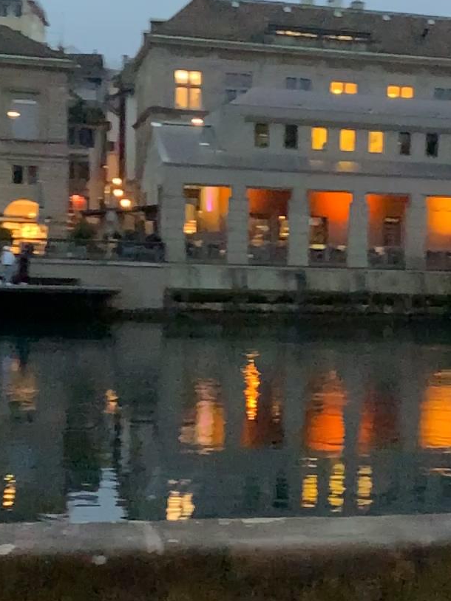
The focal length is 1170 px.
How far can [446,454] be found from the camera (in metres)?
4.16

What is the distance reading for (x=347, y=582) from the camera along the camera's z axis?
3.89 metres

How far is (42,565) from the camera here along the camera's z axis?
3.77 metres

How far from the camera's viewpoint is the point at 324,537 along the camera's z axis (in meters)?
3.98

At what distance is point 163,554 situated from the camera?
387 centimetres
